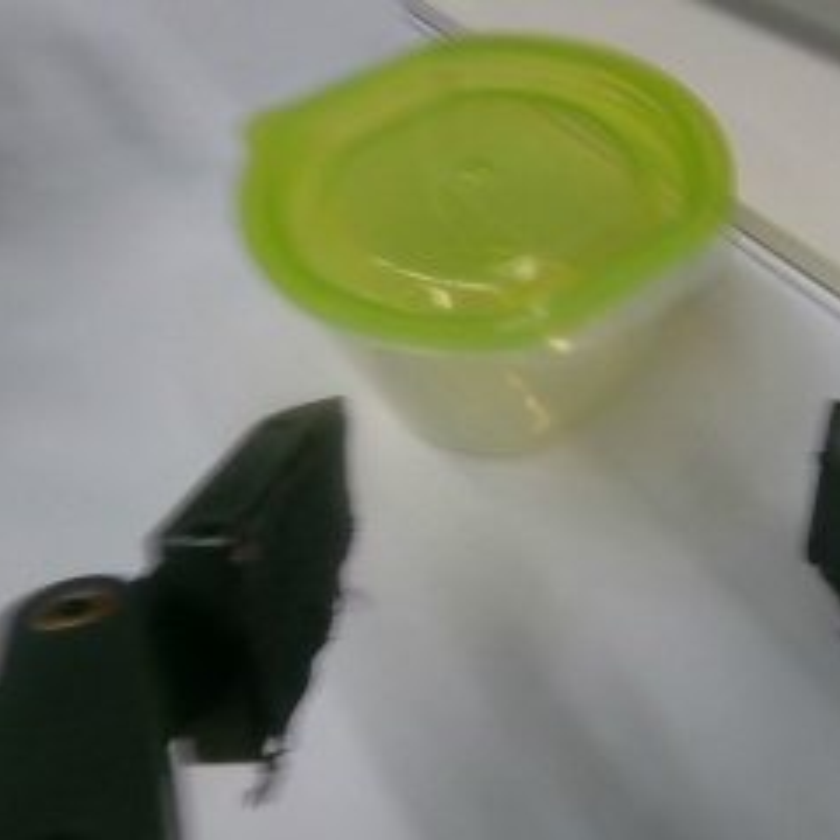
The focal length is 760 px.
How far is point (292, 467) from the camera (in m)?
0.079
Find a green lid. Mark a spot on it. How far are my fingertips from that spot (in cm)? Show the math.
Where the fingertips would meet: at (566, 463), depth ≈ 11.2 cm
Green lid: at (474, 190), depth ≈ 16.8 cm
Ahead = object depth − fingertip depth = 16.8 − 11.2 = 5.6 cm
Right of the fingertips ≈ -1.6 cm
Down from the fingertips ≈ -5.7 cm
Total distance = √(ahead² + right² + down²) = √(5.6² + (-1.6)² + (-5.7)²) = 8.1 cm
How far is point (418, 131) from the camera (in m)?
0.181
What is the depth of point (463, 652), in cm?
16.4
